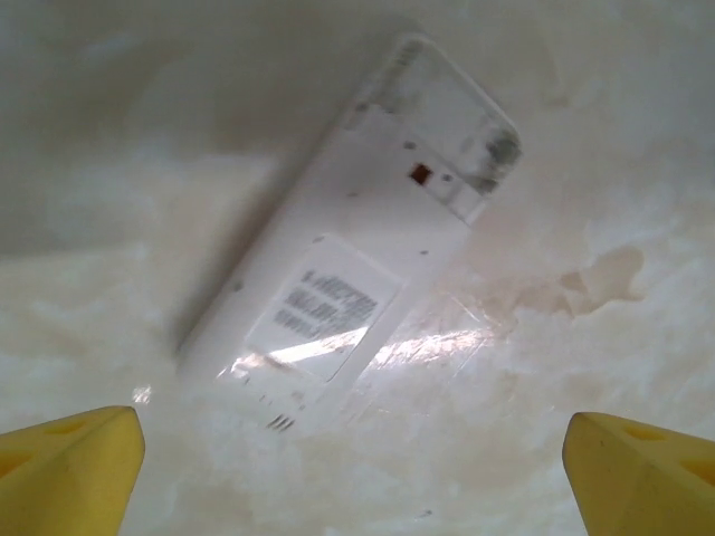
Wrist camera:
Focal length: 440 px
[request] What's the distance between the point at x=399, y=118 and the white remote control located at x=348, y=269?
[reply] about 4.9 centimeters
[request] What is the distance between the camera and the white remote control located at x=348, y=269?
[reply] about 13.1 centimeters
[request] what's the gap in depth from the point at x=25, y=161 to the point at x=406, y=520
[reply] about 7.8 centimeters
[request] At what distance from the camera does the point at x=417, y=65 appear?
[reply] about 13.4 centimeters
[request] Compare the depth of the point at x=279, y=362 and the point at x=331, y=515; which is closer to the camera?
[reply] the point at x=279, y=362
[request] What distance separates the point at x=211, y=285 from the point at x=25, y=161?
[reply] about 6.0 centimeters
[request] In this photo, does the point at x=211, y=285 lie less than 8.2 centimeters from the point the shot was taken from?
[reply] no
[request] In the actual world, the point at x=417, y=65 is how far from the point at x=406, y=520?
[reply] about 18.5 centimeters
